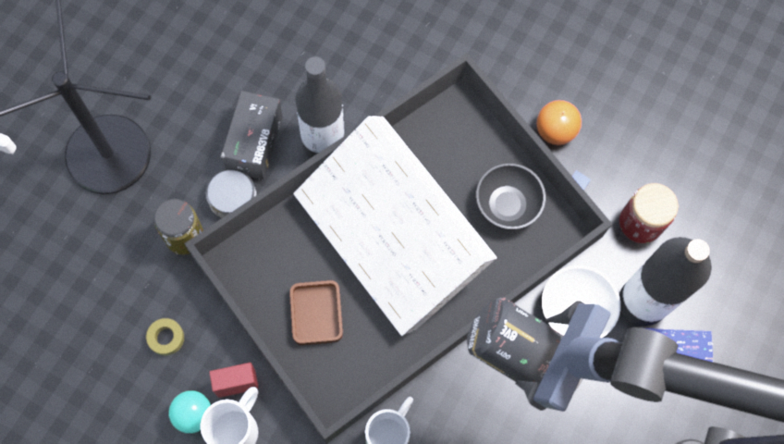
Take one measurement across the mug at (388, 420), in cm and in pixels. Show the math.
True size ≈ 6.2 cm
Endpoints: (369, 420), (406, 420)
Size in pixels = 406 - 369 = 37 px
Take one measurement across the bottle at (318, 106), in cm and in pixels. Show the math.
True size ≈ 7.3 cm
Endpoints: (296, 109), (341, 103)
Size in pixels = sqrt((341 - 296)^2 + (109 - 103)^2) = 45 px
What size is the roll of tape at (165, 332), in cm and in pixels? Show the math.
True size ≈ 6.1 cm
Endpoints: (165, 318), (165, 354)
Size in pixels = 354 - 318 = 36 px
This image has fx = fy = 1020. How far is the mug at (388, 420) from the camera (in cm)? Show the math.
Distance = focal length * true size / size in pixels = 1020 * 6.2 / 37 = 170.9 cm
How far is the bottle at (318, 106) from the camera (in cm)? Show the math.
Distance = focal length * true size / size in pixels = 1020 * 7.3 / 45 = 165.5 cm
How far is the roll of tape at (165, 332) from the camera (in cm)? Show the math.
Distance = focal length * true size / size in pixels = 1020 * 6.1 / 36 = 172.8 cm
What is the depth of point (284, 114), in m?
1.862
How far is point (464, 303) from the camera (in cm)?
175.5
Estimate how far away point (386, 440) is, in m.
1.679
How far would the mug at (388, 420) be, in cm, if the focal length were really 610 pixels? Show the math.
Distance = focal length * true size / size in pixels = 610 * 6.2 / 37 = 102.2 cm
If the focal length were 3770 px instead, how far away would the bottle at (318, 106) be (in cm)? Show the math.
Distance = focal length * true size / size in pixels = 3770 * 7.3 / 45 = 611.6 cm
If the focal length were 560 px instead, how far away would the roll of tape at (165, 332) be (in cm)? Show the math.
Distance = focal length * true size / size in pixels = 560 * 6.1 / 36 = 94.9 cm
